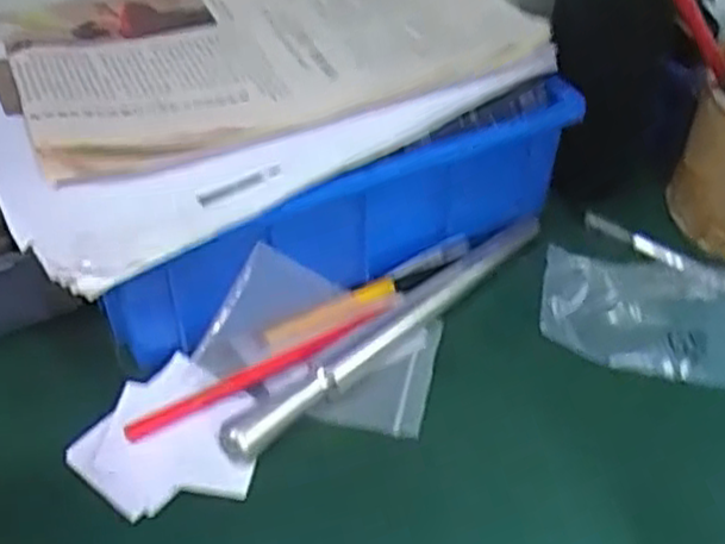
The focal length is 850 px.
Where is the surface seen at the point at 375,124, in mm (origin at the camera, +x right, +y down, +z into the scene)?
(7, -77, 446)

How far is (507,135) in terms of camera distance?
47.8 cm

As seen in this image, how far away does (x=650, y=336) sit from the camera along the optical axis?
449 millimetres

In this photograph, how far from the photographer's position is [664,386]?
440 millimetres

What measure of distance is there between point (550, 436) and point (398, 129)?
0.577 feet

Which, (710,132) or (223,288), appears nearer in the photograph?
(223,288)

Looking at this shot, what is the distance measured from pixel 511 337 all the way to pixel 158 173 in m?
0.206

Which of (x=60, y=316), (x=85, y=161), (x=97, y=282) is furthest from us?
(x=60, y=316)

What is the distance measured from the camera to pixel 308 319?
47.4 centimetres

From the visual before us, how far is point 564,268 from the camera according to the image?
0.483m

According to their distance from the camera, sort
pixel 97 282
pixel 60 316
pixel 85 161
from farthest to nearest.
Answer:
pixel 60 316
pixel 85 161
pixel 97 282

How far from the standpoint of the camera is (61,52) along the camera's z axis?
1.758ft

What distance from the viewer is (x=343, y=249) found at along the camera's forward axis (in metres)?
0.457

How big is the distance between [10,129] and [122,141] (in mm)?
96

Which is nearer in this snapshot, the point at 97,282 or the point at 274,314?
the point at 97,282

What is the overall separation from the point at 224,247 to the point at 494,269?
167 millimetres

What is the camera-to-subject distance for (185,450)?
40.5cm

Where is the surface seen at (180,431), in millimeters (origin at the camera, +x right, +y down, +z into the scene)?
(-89, 78, 413)

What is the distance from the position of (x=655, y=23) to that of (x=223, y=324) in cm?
28.5

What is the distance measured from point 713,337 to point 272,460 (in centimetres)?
24.2

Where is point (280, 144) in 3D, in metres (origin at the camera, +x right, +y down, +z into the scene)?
(-0.042, -0.065, 0.438)

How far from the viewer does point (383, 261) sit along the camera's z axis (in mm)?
480

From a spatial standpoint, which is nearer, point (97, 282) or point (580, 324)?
point (97, 282)
